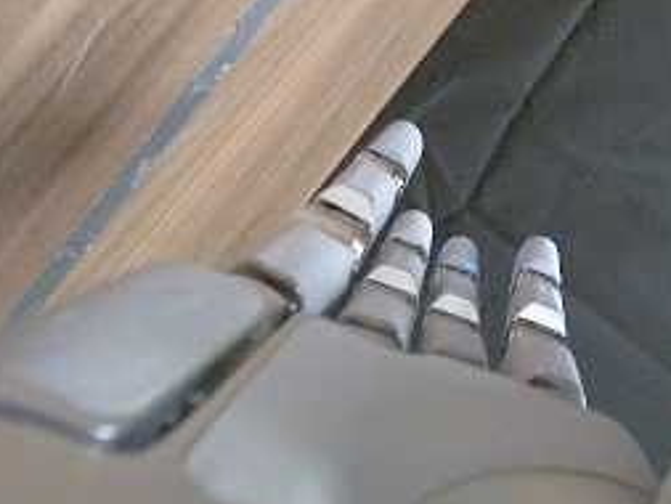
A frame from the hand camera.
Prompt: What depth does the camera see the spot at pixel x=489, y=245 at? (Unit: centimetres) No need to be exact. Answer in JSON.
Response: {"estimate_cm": 51}

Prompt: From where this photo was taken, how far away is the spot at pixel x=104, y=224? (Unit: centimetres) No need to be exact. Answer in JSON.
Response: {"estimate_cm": 30}

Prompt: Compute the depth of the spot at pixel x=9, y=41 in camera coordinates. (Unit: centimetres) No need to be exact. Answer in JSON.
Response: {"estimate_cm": 19}

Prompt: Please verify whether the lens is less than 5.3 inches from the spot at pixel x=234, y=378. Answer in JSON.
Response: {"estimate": true}

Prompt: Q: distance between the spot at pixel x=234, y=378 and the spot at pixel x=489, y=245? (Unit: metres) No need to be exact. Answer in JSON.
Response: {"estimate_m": 0.46}

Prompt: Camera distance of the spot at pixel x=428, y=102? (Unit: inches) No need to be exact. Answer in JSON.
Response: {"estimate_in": 20}

